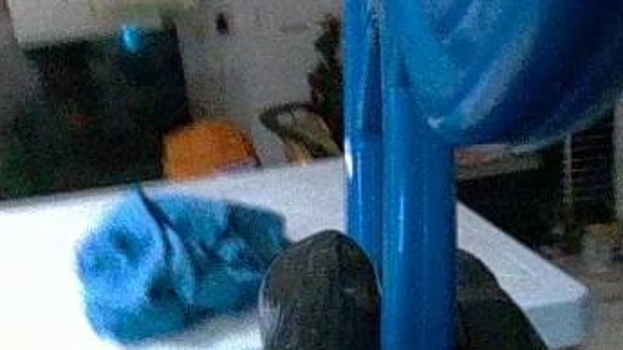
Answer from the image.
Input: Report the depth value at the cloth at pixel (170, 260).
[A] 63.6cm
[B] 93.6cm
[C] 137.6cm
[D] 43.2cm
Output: A
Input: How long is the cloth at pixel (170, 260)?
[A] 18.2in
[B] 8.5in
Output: B
